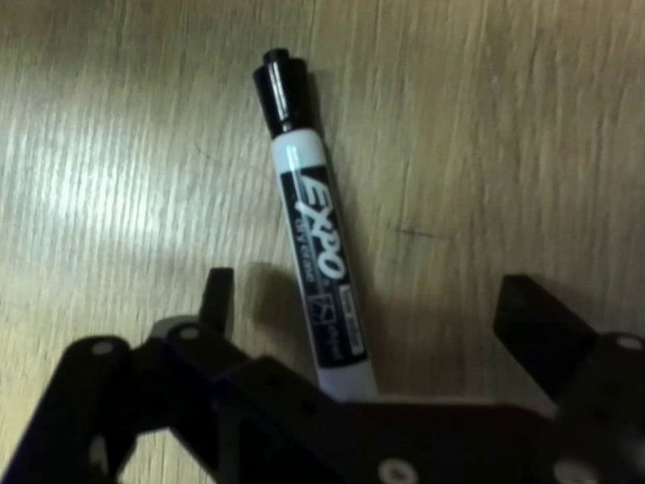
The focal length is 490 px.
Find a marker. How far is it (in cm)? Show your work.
Position in the image: (344, 368)
Opposite edges: (289, 231), (339, 220)
Apparent size = sqrt((339 - 289)**2 + (231 - 220)**2) = 51 px
True size ~ 1.8 cm
Distance = focal length * true size / apparent size = 490 * 1.8 / 51 = 17.3 cm
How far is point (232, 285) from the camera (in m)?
0.15
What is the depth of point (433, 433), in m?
0.09
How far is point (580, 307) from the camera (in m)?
0.16
